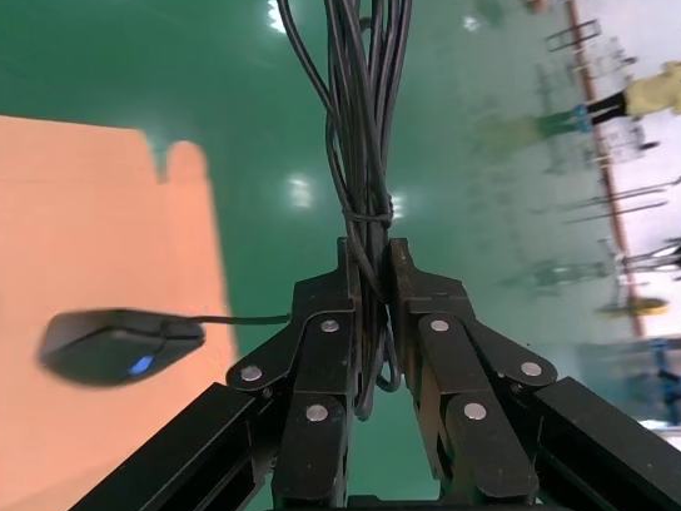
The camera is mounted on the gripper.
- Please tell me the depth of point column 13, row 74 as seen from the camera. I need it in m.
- ~0.461 m
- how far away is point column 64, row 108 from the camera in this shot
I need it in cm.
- ~49.3 cm
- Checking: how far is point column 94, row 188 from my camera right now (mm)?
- ~426 mm
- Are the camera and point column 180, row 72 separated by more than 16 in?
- yes
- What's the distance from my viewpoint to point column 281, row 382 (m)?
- ~0.102 m
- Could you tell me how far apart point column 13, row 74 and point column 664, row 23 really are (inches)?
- ~201.3 in
